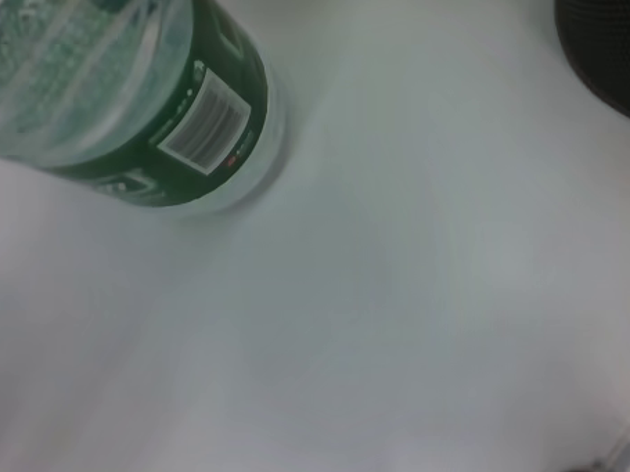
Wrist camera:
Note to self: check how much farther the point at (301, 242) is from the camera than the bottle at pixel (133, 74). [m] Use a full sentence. Relative to the camera, the point at (301, 242) is deeper than the bottle at pixel (133, 74) by 0.082 metres.
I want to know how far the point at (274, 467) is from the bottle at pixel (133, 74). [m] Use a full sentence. The vector from the point at (274, 467) to the bottle at pixel (133, 74) has a length of 0.124 metres.
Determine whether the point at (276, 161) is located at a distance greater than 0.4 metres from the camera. Nope
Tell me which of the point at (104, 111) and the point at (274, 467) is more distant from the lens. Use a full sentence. Between the point at (104, 111) and the point at (274, 467), the greater distance from the camera belongs to the point at (274, 467).
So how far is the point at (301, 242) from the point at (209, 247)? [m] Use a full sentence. distance from the point at (301, 242) to the point at (209, 247) is roughly 0.028 metres
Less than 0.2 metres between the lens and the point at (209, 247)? Nope
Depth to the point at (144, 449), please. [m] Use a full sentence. The camera is separated from the point at (144, 449) by 0.250 metres.
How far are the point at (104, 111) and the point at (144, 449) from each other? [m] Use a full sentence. The distance separating the point at (104, 111) and the point at (144, 449) is roughly 0.119 metres.
